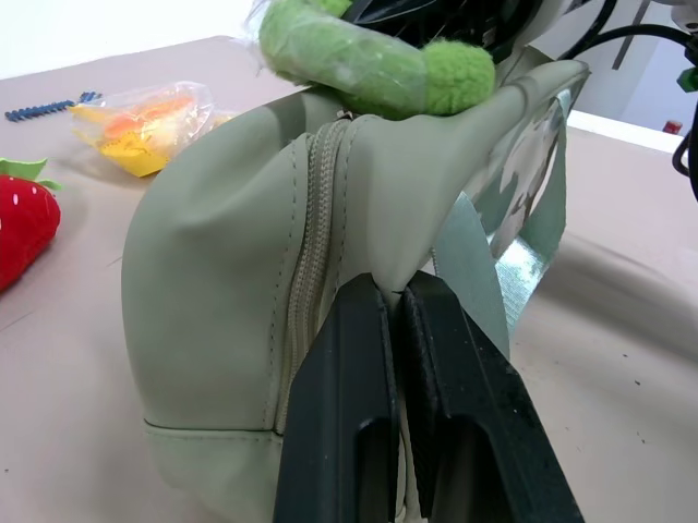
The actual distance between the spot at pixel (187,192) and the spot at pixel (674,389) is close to 10.8 in.
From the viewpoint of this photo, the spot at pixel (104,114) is 13.7 in away.
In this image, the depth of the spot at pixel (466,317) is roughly 2.9 in.
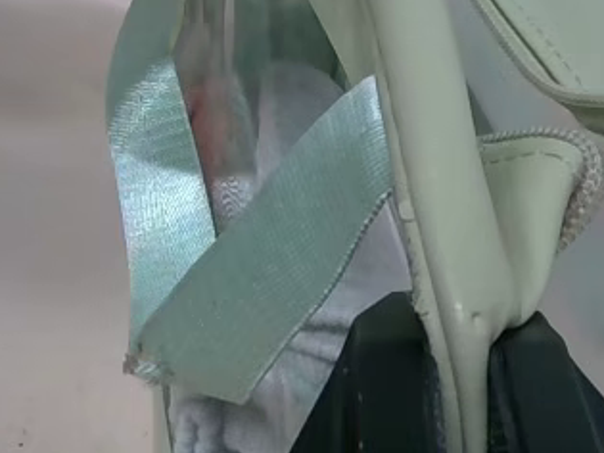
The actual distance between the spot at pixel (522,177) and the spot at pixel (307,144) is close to 1.1 in.
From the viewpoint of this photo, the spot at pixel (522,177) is 3.4 in away.
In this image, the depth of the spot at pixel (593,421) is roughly 2.5 in.
